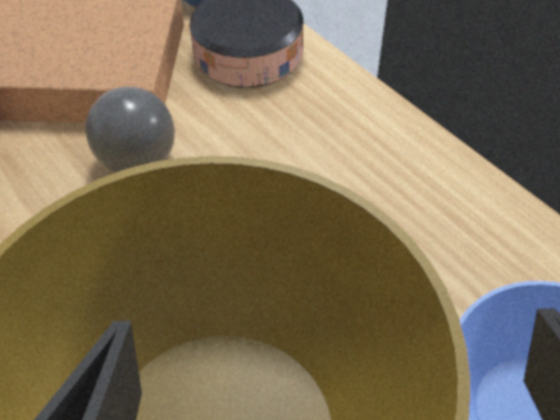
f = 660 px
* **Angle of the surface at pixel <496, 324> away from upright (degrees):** 28
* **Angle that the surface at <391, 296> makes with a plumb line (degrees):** 18
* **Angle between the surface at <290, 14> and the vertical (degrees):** 89
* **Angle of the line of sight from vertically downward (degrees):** 39
